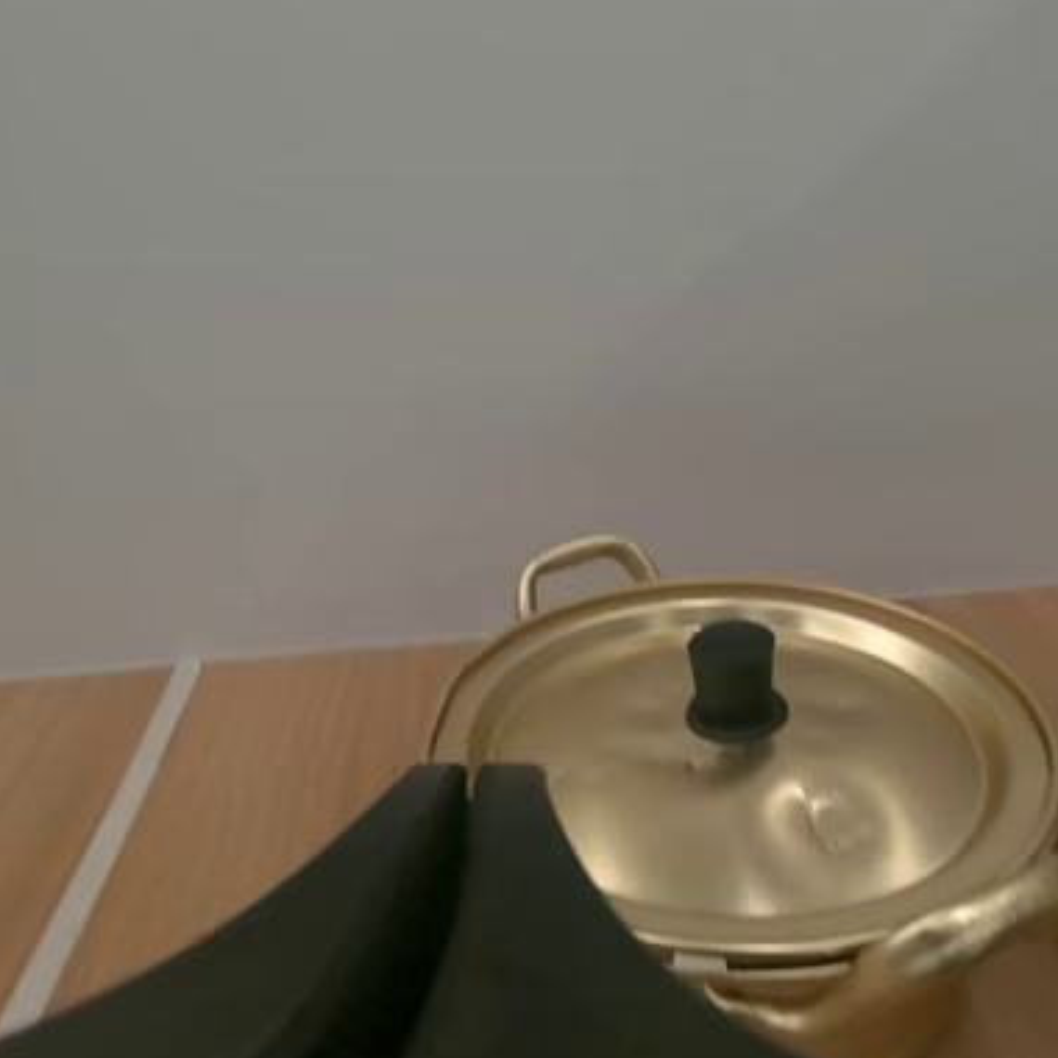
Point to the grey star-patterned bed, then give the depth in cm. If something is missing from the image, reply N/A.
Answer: N/A
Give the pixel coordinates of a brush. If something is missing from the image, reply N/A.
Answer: N/A
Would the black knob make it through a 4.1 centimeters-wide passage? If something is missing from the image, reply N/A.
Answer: Yes
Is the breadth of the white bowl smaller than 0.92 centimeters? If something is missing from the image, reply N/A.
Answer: N/A
